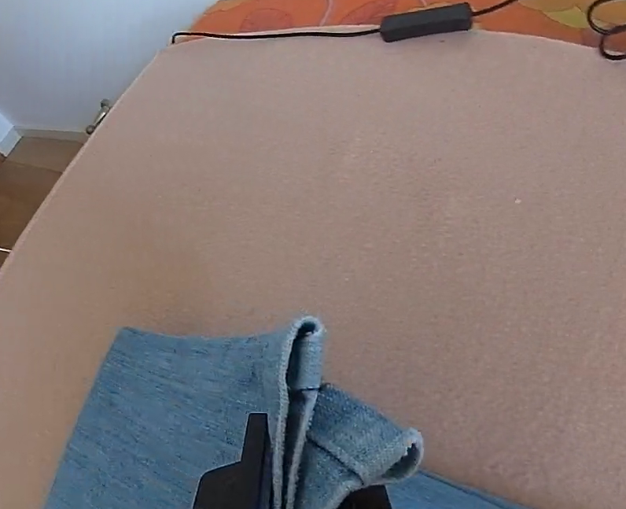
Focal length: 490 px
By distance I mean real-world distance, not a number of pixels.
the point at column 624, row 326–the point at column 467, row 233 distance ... 9 cm
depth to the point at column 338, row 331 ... 23 cm
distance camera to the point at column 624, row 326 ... 18 cm
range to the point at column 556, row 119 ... 25 cm
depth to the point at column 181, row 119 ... 38 cm
